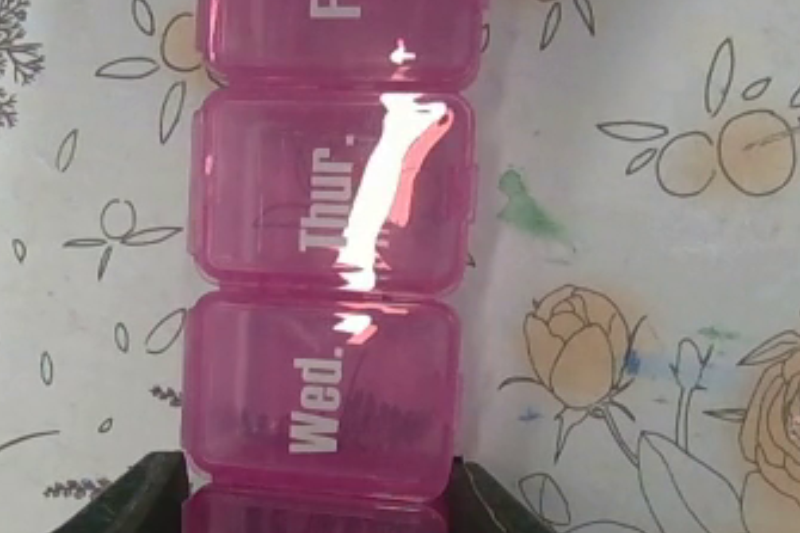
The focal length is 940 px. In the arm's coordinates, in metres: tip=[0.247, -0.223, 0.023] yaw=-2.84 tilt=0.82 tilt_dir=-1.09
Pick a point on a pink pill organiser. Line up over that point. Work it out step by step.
Pink pill organiser: at (325, 192)
Spot straight below the gripper: (316, 480)
Error right in the image ≈ 0.004 m
Error up in the image ≈ 0.044 m
Image right, in the arm's axes = (cos(yaw), sin(yaw)) = (cos(-2.84), sin(-2.84)) = (-0.955, -0.297)
Image up, in the arm's axes = (-sin(yaw), cos(yaw)) = (0.297, -0.955)
Move = error right * image right + error up * image up = 0.004 * (-0.955, -0.297) + 0.044 * (0.297, -0.955) = (0.009, -0.043) m
Goal = tip + move = (0.247, -0.223) + (0.009, -0.043) = (0.256, -0.266) m
Distance to move = sqrt(0.009^2 + (-0.043)^2) = 0.044 m
Lined up to begin with (within 0.02 m)? 0.044 >= 0.02, so no
